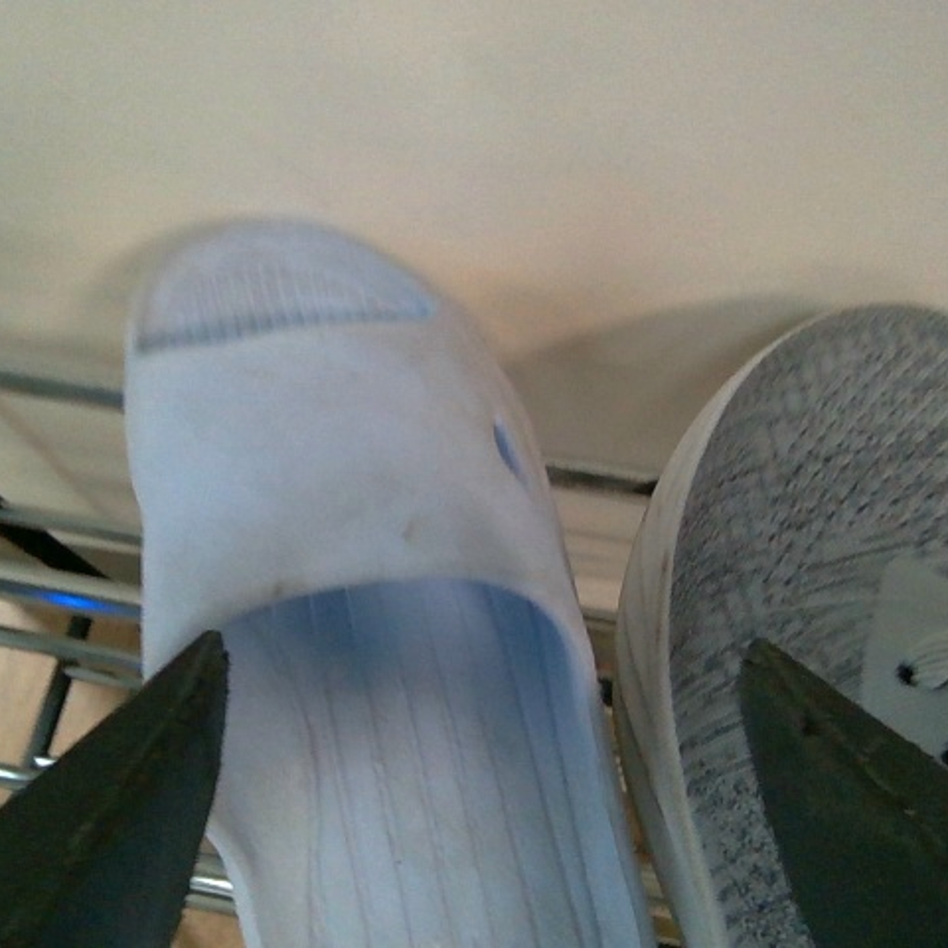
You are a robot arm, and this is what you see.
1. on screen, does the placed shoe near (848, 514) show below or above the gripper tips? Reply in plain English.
In the picture, the placed shoe near (848, 514) is above the gripper tips.
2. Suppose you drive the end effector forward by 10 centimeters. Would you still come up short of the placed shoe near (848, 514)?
nope
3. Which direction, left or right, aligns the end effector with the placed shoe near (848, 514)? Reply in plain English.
The placed shoe near (848, 514) is positioned to the gripper's right.
